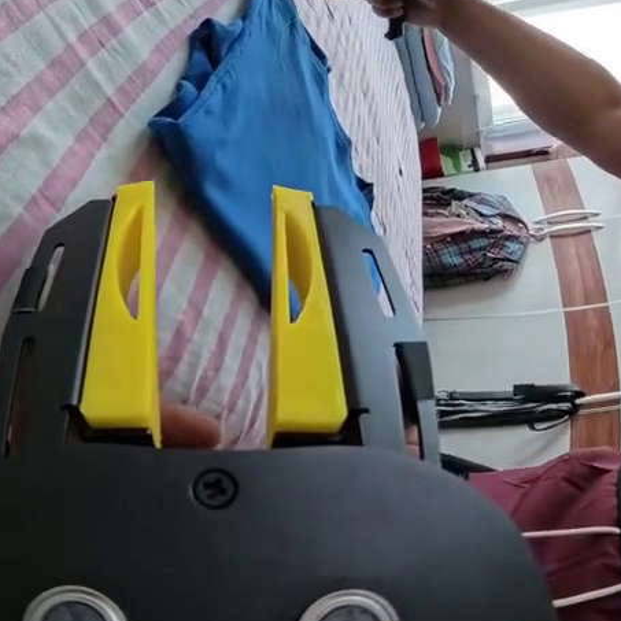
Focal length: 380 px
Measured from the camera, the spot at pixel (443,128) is 2.59 meters away.
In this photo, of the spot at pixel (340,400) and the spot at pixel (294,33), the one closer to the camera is the spot at pixel (340,400).
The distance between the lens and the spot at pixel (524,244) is 2.09 meters.
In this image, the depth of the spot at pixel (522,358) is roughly 1.90 meters.
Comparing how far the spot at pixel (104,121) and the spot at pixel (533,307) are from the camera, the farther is the spot at pixel (533,307).
